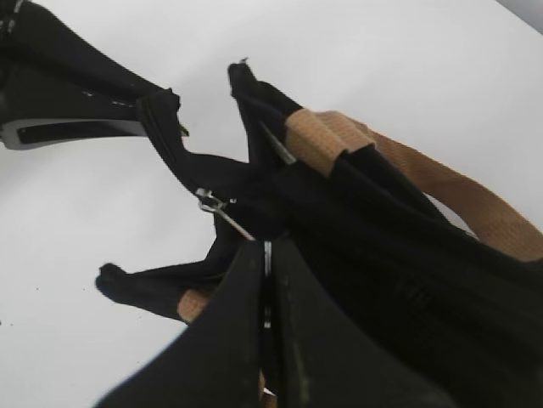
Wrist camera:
Question: does pixel (311, 243) exceed 0.23 metres in distance from the camera
Write 1 for yes and 0 for no.
Answer: 0

Question: Please verify whether the lens is less than 0.4 metres from pixel (260, 148). Write 1 for yes and 0 for no.
Answer: 1

Question: Let me know the depth of pixel (54, 160). (Unit: m) Just the number.
Answer: 0.385

Question: What is the Euclidean distance between pixel (57, 328) and pixel (399, 195)? (Unit: m) Just the number.
Answer: 0.312

Question: What is the distance between the camera and pixel (399, 195)? (Unit: m) Just the number.
Answer: 0.186

Question: distance from camera to pixel (439, 294)? (Unit: m) Just the number.
Answer: 0.154

Question: How much is the distance from pixel (439, 294) to pixel (54, 160)? (Unit: m) Just the number.
Answer: 0.354

Question: What's the depth to pixel (57, 328)? (Unit: m) Just the number.
Answer: 0.353

